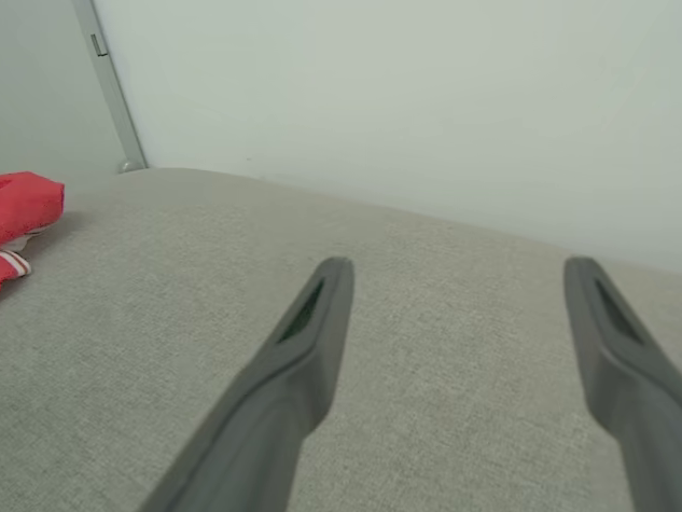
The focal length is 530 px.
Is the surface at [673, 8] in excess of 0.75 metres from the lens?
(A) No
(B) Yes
A
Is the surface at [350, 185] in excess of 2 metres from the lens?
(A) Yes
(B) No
B
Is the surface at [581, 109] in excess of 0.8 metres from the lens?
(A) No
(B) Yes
A
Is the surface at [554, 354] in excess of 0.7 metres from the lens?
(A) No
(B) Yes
A
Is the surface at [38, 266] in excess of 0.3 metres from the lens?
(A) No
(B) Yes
B
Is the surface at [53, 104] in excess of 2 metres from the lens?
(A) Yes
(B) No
B
